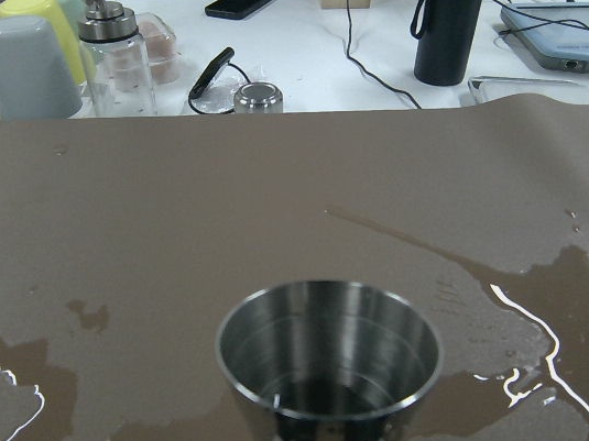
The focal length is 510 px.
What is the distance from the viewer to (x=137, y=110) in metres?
0.484

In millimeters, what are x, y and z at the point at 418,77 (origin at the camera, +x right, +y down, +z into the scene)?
(177, -204, 736)

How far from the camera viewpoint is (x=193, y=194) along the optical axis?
1.155ft

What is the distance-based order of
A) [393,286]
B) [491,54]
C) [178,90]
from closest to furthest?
[393,286], [178,90], [491,54]

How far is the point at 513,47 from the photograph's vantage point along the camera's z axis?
32.59 inches

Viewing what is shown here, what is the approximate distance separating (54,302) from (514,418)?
237 mm

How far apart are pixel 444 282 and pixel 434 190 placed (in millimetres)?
87

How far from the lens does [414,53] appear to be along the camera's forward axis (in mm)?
809

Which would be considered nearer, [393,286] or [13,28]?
[393,286]

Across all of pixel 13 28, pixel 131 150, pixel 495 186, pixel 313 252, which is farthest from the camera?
pixel 13 28

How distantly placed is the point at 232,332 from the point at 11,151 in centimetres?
30.2

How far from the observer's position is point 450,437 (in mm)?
221

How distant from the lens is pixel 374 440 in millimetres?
153

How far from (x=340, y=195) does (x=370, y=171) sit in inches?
1.48

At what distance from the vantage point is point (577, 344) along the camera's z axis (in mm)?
259

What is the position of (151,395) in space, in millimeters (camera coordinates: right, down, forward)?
(-66, 81, 234)

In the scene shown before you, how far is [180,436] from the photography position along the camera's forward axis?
0.721ft

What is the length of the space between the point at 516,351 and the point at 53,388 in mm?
224

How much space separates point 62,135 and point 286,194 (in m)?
0.199

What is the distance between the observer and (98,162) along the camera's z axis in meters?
0.382

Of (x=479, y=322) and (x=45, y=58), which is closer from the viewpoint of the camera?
(x=479, y=322)

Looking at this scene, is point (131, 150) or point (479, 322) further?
point (131, 150)

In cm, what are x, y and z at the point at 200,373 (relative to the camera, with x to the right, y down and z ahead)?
(-4.5, 7.3, 24.3)
